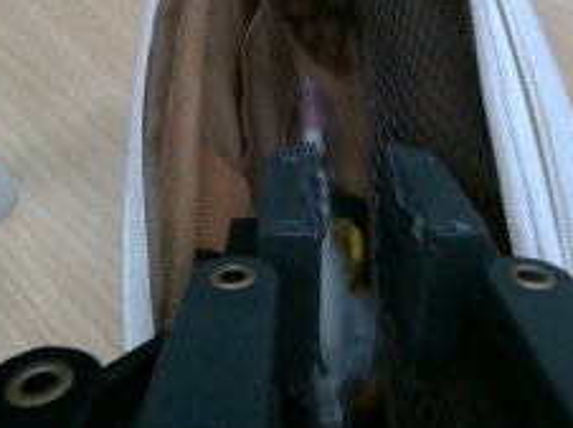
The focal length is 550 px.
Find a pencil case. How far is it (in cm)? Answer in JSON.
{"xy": [399, 24], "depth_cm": 15.6}
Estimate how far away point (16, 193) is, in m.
0.222
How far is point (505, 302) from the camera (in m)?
0.065
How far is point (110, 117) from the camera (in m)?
0.242
